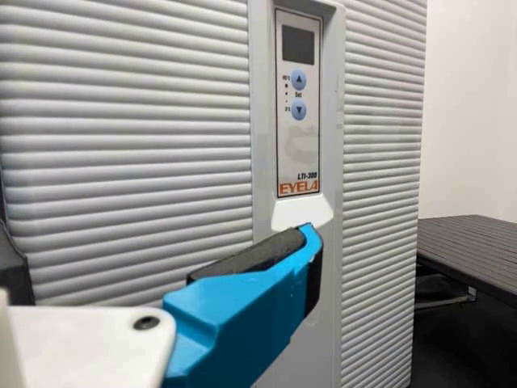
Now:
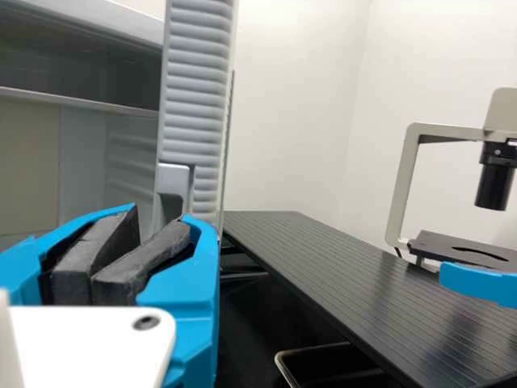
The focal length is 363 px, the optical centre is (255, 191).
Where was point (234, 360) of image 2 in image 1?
out of view
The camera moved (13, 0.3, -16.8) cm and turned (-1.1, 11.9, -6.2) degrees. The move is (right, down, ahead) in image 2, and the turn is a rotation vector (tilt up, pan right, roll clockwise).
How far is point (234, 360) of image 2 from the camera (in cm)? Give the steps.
Same point in image 1: out of view, so can't triangulate
Depth ≈ 46.2 cm
